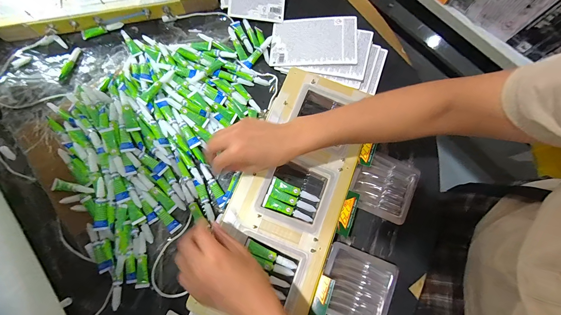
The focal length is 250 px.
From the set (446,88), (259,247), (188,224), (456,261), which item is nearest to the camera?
(446,88)

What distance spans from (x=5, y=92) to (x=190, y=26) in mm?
363

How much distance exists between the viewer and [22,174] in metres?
0.423

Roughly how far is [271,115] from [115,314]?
0.391m

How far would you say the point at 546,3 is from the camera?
430 mm

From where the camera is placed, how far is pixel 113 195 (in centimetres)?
39.7

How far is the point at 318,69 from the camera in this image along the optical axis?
0.477 meters

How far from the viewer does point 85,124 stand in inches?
16.53

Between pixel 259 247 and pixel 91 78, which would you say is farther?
pixel 91 78

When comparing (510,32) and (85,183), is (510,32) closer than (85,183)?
No

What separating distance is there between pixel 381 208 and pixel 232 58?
395 mm

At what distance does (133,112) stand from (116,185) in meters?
0.126

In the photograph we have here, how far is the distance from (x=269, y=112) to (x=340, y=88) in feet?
0.447

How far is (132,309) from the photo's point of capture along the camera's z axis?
14.87 inches

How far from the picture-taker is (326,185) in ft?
1.330

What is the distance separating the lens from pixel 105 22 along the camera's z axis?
1.606 ft

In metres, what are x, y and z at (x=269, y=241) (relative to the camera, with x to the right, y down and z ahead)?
(-0.017, 0.128, 0.376)

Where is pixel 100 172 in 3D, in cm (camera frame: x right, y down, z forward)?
(-29.4, 2.4, 40.3)

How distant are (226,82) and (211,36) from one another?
11.8 centimetres

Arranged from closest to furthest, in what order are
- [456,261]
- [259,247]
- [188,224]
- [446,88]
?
[446,88]
[259,247]
[188,224]
[456,261]

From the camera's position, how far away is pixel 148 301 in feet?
1.246

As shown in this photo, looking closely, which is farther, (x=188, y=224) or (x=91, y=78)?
(x=91, y=78)

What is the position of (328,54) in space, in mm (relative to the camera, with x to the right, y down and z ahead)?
(94, -198, 477)
